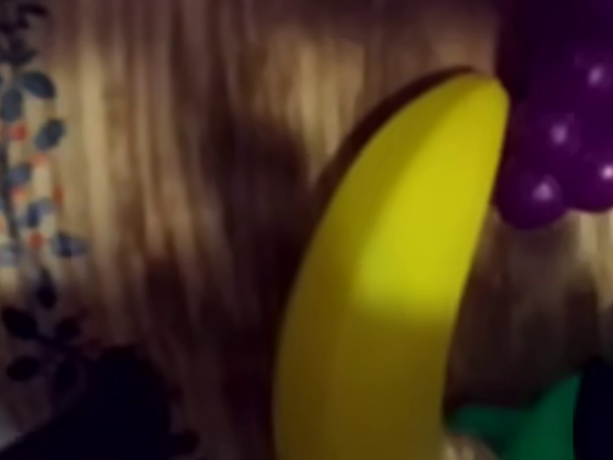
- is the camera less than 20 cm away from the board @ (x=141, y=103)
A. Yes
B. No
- A
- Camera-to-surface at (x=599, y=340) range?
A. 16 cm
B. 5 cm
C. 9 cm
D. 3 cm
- A
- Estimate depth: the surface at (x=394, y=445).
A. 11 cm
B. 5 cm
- A
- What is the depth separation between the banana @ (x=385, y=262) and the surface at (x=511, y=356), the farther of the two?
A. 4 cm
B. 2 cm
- A
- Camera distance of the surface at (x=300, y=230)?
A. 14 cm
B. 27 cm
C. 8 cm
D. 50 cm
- A
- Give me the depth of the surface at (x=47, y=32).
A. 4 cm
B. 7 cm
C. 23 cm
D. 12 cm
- D
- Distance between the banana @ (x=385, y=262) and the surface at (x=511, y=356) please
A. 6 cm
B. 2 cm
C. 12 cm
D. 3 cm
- A
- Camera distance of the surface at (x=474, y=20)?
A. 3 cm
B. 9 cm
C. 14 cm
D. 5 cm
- C
